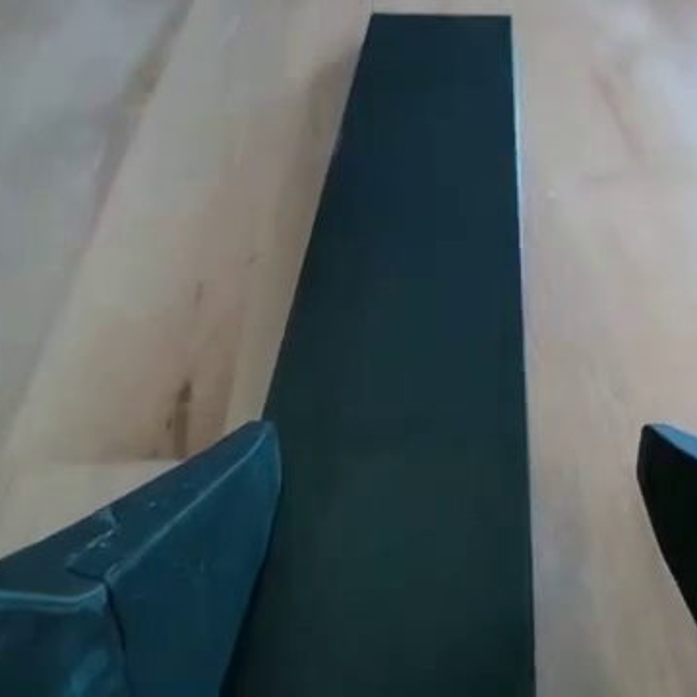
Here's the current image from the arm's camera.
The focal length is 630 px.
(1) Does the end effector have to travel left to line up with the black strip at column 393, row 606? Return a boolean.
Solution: true
